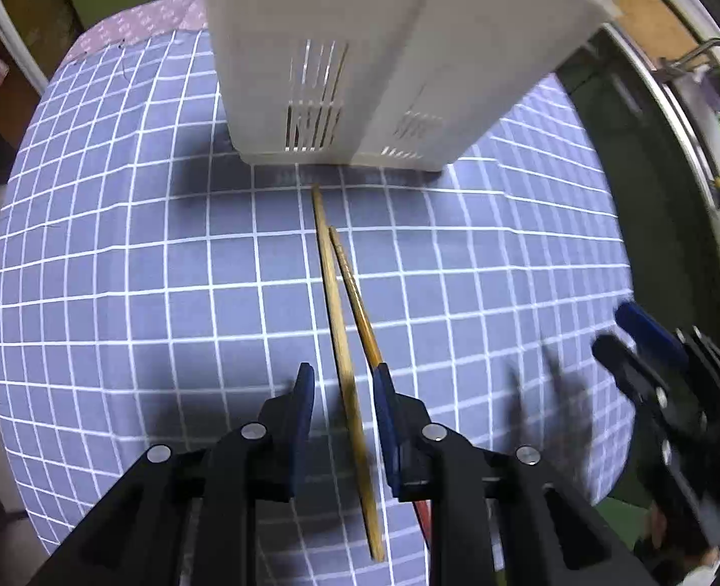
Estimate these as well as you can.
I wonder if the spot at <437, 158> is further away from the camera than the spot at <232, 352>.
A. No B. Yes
B.
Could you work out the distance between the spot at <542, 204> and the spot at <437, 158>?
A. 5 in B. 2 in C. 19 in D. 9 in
A.
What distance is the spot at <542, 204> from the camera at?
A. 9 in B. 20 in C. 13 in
A.
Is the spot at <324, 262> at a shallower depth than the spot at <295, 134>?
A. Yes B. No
B.
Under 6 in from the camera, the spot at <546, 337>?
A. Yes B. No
B.
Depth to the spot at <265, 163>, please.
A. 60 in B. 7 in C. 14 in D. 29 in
B.
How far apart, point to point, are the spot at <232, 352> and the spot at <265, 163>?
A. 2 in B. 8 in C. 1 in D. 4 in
D.
